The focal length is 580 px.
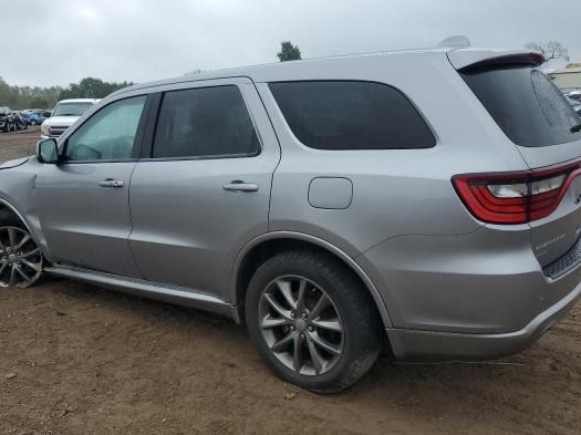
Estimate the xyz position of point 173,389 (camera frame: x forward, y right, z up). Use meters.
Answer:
(3.37, -0.69, -1.00)

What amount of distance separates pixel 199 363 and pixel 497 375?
1830 millimetres

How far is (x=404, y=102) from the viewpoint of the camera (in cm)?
289

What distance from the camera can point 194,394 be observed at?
10.9 feet

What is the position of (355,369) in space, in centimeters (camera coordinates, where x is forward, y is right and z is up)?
(303, 34, -79)

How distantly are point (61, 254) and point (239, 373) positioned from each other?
1921 millimetres

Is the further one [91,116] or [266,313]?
[91,116]

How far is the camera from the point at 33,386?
3.40m

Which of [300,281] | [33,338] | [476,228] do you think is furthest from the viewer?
[33,338]

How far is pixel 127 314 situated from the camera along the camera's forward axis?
4.48 meters

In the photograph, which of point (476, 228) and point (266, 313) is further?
point (266, 313)

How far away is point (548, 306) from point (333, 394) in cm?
123

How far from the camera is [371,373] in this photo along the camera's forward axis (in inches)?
140

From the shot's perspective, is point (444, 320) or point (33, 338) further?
point (33, 338)

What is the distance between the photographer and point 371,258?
283cm

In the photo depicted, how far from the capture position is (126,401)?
3237 mm

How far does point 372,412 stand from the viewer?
3127mm

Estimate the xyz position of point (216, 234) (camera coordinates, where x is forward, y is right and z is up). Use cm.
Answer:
(344, -44, -10)

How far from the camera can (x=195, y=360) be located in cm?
374

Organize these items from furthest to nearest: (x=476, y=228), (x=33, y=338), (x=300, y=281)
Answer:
(x=33, y=338)
(x=300, y=281)
(x=476, y=228)

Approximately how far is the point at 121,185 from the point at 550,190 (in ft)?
8.79

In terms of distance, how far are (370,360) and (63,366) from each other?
197 centimetres

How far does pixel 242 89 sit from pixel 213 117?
0.28 m
